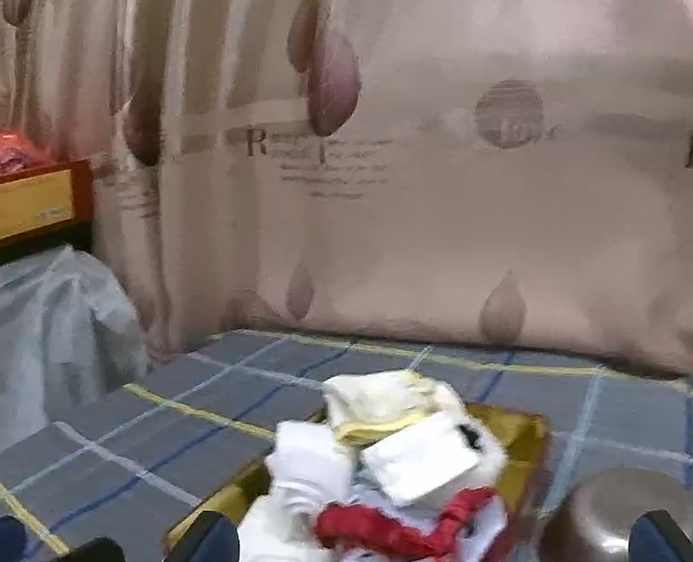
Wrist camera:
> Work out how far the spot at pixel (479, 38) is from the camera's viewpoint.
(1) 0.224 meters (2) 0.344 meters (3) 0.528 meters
(3) 0.528 meters
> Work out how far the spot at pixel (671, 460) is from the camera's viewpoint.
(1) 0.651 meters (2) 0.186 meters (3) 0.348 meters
(3) 0.348 meters
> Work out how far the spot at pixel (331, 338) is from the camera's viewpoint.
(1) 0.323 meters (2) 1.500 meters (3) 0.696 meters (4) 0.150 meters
(3) 0.696 meters
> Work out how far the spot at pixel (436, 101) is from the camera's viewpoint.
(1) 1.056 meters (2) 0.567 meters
(2) 0.567 meters
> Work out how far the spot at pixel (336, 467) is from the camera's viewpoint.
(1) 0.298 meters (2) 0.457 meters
(1) 0.298 meters
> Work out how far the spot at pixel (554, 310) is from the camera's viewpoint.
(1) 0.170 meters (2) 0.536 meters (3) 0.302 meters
(2) 0.536 meters
